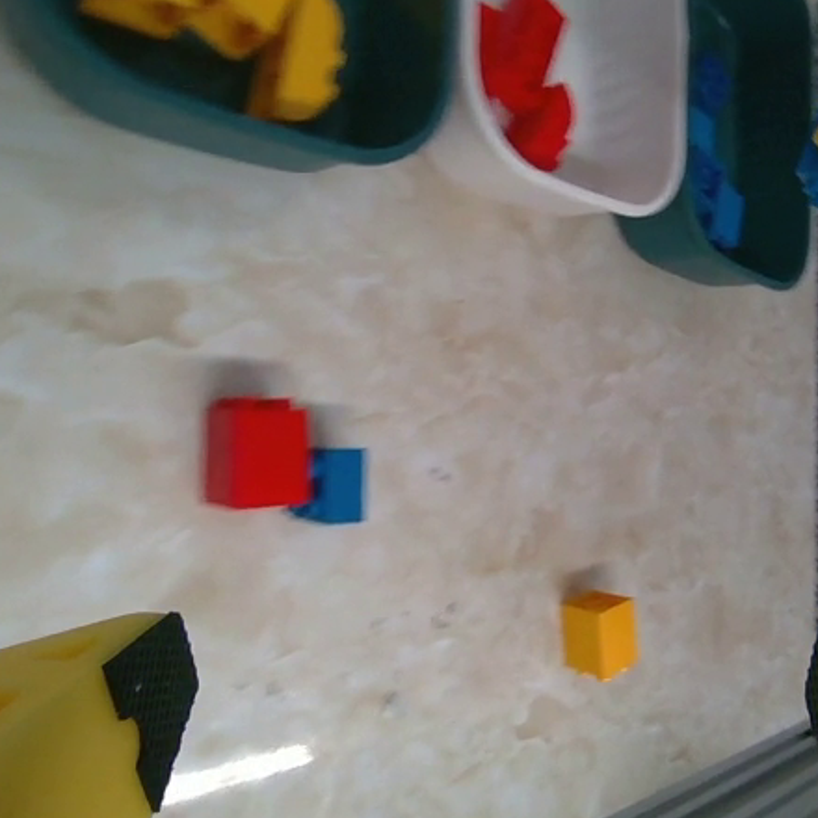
Taking min over x of the image's centre point and the red lego at column 257, row 437, which would be picked, the object or the centre?
[A] the object
[B] the centre
-> A
To put the red lego at column 257, row 437 at the image centre by sliding the object itself, should it move left or right?
[A] left
[B] right
-> B
